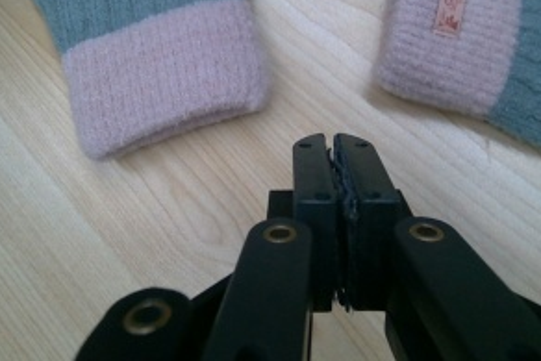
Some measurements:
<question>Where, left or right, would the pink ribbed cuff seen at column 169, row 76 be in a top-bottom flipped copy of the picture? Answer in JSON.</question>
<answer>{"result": "left"}</answer>
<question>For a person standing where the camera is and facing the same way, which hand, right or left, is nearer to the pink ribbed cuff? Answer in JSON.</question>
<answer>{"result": "left"}</answer>
